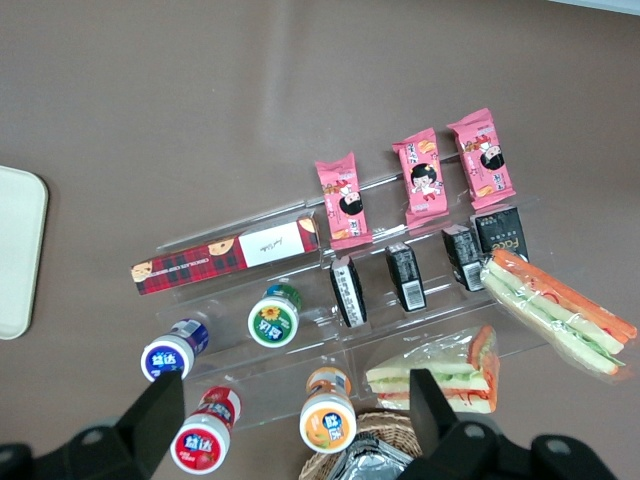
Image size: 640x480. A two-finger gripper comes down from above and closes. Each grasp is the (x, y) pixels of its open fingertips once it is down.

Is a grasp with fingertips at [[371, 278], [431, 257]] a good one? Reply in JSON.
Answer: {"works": true}

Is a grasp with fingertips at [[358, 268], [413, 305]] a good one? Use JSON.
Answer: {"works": false, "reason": "finger_hits_object"}

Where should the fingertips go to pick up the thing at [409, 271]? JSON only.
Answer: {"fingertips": [[383, 280], [424, 269]]}

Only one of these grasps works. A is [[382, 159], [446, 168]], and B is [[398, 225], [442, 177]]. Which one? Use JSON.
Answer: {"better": "A", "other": "blocked"}

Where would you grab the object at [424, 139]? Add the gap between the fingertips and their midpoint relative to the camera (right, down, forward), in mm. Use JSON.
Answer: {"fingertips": [[387, 164], [445, 183]], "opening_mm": 85, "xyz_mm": [127, -92, 530]}

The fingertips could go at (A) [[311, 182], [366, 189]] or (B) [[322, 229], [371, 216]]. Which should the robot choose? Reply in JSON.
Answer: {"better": "A", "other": "blocked"}

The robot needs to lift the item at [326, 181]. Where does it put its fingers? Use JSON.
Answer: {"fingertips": [[314, 191], [366, 185]]}

